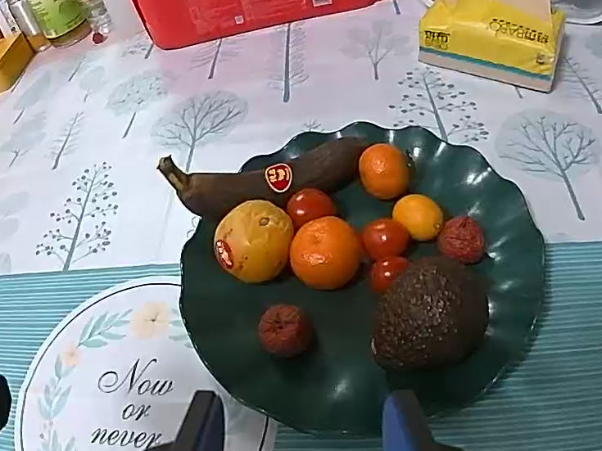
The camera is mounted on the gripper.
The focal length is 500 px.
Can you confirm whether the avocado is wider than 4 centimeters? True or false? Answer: true
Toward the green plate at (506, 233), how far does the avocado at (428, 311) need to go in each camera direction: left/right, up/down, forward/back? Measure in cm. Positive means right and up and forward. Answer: [7.1, 4.6, 6.2]
